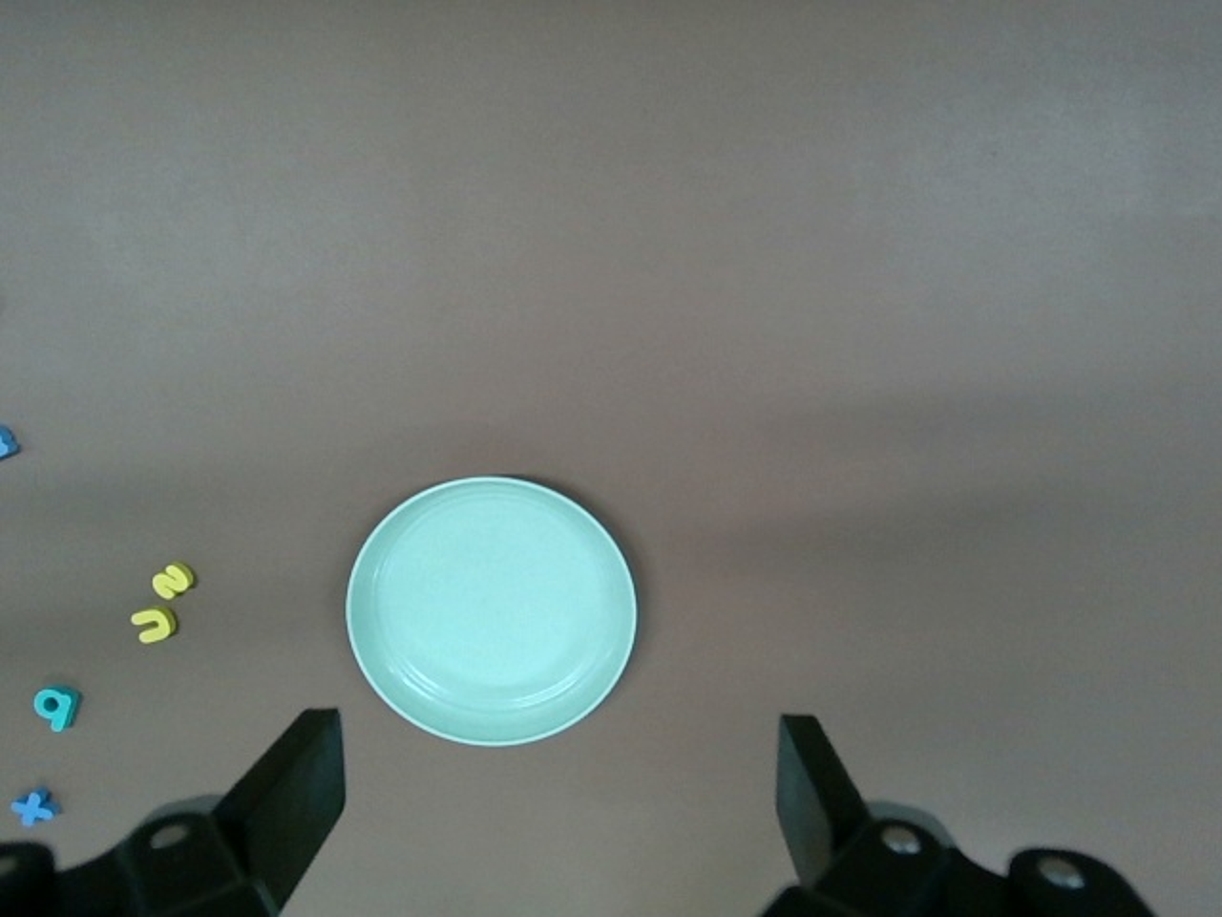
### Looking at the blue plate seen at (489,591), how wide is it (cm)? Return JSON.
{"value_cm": 19.7}

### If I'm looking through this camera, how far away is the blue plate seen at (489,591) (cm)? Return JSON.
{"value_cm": 52.7}

